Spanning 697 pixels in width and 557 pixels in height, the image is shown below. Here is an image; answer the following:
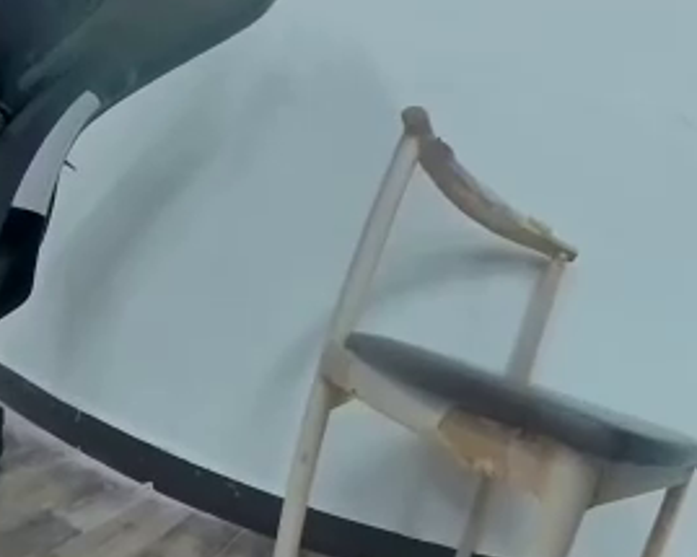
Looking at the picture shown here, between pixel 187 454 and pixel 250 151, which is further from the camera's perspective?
pixel 250 151

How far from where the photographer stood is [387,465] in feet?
2.08

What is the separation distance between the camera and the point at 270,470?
0.68 metres

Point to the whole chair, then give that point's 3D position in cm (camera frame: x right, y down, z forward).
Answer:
(501,408), at (8.6, 7.4, 20.7)

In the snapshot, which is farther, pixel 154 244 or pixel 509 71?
pixel 154 244

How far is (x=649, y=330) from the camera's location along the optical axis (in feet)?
1.89

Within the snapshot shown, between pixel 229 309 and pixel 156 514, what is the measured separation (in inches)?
15.21

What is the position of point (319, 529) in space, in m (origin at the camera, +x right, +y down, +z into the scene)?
(-0.079, 0.438, 0.636)

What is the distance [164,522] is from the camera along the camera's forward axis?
2.065 feet

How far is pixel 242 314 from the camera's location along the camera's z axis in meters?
0.75

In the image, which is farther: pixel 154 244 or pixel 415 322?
pixel 154 244

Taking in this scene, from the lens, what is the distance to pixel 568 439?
165 mm

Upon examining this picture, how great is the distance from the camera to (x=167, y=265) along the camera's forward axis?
804 mm

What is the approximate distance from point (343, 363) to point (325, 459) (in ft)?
1.16

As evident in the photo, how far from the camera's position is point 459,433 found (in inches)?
9.44

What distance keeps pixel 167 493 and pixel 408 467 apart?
481 mm

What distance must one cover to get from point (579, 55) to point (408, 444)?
2.832 ft

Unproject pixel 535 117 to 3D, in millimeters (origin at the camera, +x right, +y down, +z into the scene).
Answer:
(333, -330, 706)
